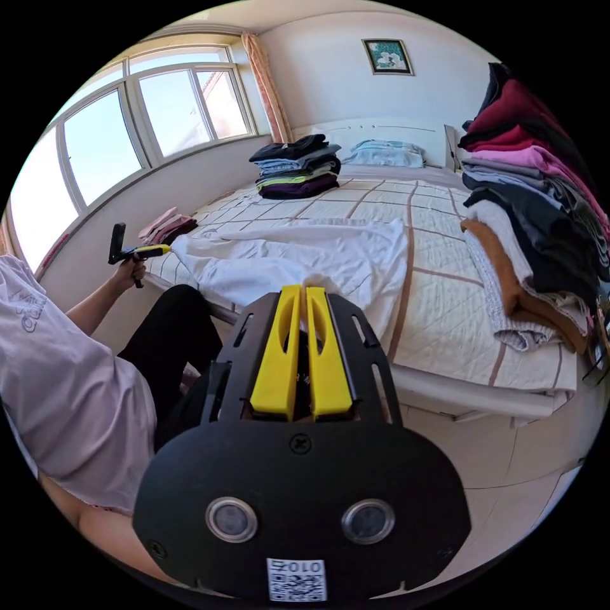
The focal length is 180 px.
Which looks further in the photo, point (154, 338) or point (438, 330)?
point (154, 338)

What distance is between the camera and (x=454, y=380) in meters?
0.226

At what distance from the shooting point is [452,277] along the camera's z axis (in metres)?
0.267

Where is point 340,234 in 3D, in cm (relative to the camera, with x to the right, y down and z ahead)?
(8.5, -18.4, 40.9)

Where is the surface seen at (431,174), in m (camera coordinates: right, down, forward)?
(0.936, -1.007, 0.891)

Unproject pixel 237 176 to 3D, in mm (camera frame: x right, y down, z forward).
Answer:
(-727, -1400, 1491)

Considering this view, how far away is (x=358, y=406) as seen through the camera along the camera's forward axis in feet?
0.191

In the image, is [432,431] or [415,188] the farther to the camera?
[415,188]

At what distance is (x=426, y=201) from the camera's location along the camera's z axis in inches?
20.73

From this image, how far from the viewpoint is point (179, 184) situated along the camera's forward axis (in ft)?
3.407

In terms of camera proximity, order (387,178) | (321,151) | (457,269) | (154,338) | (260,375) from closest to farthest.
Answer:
(260,375) < (457,269) < (154,338) < (321,151) < (387,178)

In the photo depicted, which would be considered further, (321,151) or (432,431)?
(321,151)

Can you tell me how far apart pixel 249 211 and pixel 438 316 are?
0.845m

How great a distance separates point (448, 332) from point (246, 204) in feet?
3.457

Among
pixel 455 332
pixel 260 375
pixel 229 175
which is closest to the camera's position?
pixel 260 375

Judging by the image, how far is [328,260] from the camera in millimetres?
363

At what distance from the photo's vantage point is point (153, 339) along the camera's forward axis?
377 millimetres

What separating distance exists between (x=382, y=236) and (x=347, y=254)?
0.114 meters

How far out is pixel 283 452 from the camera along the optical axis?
42mm

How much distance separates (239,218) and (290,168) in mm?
336

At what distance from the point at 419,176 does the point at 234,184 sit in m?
1.694

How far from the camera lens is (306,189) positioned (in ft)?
2.348
